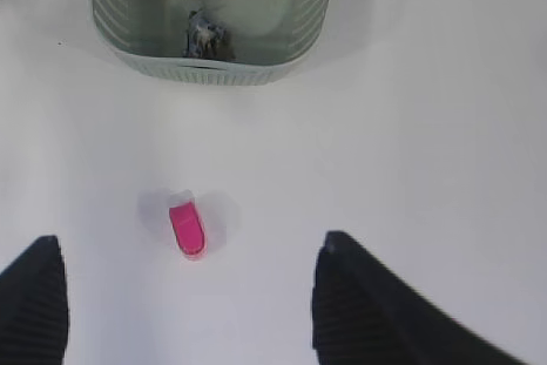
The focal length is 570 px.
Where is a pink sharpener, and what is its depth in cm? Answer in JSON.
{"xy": [184, 216], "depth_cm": 39.5}
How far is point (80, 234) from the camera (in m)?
0.42
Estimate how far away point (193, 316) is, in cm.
41.0
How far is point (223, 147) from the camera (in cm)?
43.3
